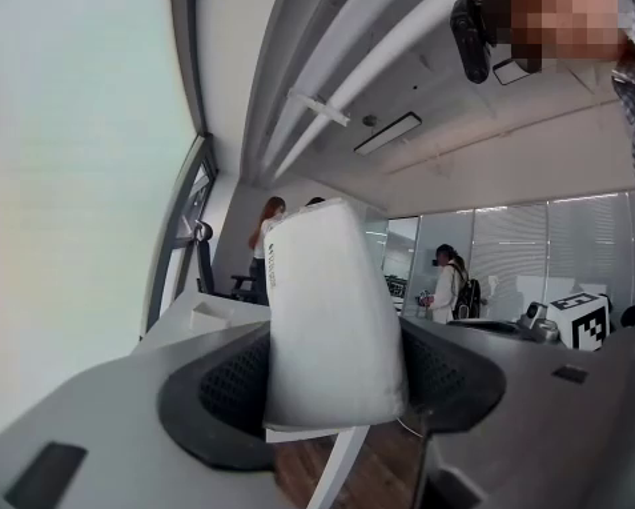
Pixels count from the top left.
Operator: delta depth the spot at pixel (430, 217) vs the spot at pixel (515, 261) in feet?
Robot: 4.7 feet more distance.
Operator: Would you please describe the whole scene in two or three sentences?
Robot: This is a wide-angle view of an indoor office-like room with a bright window on the left, pale pipes and lights on the ceiling, and blinds along the far wall. In the foreground, a white packet sits between two dark gripper fingers above grey desk surfaces and a wooden floor. A few people are in the background, including one wearing a dark backpack.
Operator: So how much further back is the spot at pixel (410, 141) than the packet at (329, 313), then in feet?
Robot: 9.6 feet farther.
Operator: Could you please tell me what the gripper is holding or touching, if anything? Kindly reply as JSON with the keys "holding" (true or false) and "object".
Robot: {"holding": true, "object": "white packet"}
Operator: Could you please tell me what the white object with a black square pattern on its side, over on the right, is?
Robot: A cube with a printed marker pattern
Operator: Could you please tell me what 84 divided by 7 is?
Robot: 12
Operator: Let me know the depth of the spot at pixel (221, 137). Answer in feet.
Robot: That's 4.4 feet.
